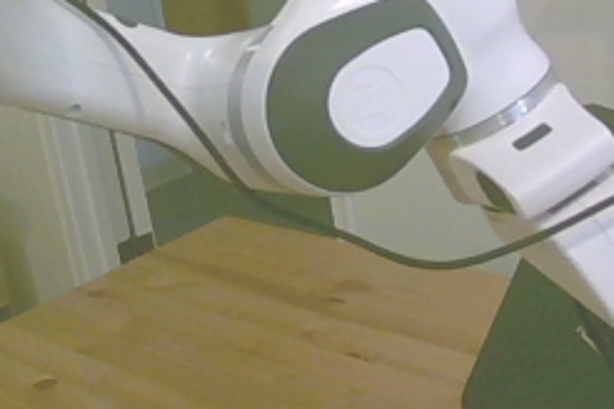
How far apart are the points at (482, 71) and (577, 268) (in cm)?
11.2
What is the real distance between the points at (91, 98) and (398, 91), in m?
0.17
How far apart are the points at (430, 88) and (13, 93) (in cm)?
21.0
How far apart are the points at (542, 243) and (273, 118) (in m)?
0.18
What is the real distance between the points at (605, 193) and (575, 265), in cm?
4.0
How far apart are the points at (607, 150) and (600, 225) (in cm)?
3.7
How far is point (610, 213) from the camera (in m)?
0.49
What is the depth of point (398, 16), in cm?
47.8
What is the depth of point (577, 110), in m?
0.52
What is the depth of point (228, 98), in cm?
50.3
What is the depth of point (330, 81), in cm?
45.9
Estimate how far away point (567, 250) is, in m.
0.49
